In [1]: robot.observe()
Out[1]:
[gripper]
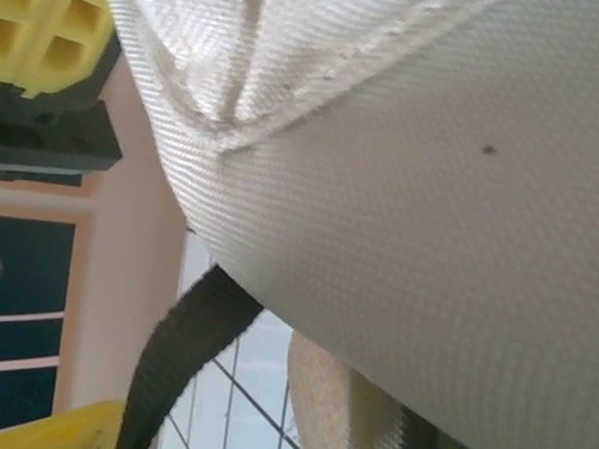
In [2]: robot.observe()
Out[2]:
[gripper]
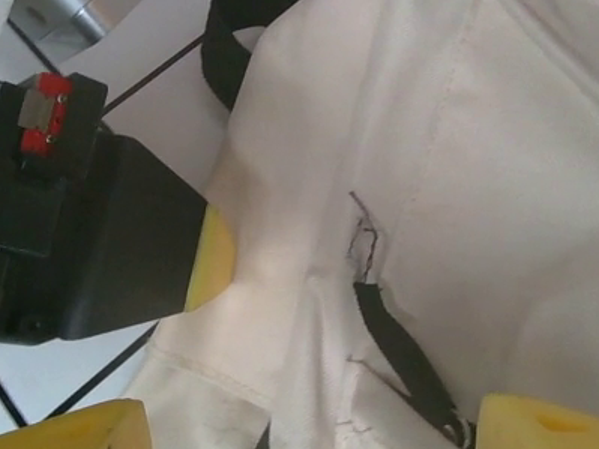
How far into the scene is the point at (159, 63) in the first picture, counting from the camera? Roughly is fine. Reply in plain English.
Relative to the camera, the point at (159, 63) in the first picture sits at a depth of 0.10 metres.
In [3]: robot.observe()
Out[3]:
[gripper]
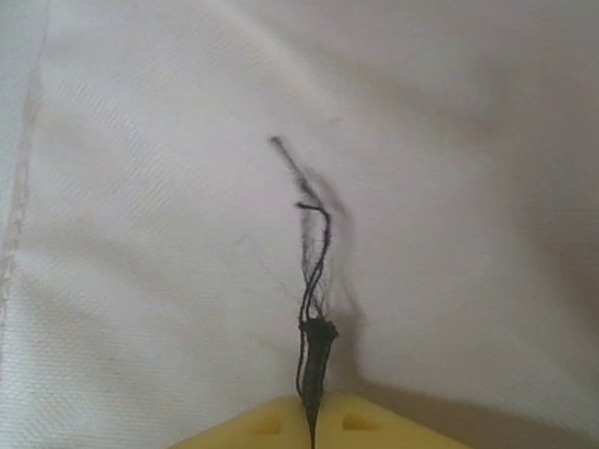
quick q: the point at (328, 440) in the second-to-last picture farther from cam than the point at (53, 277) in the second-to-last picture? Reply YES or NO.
YES
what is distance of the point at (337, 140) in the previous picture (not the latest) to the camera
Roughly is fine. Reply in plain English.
The point at (337, 140) in the previous picture (not the latest) sits 0.22 metres from the camera.
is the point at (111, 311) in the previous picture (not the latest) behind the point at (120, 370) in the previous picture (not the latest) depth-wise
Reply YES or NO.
NO
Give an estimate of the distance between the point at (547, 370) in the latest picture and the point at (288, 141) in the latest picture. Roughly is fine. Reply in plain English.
The vector from the point at (547, 370) in the latest picture to the point at (288, 141) in the latest picture has a length of 0.06 metres.
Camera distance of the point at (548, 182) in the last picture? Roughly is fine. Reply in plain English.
The point at (548, 182) in the last picture is at a depth of 0.11 metres.
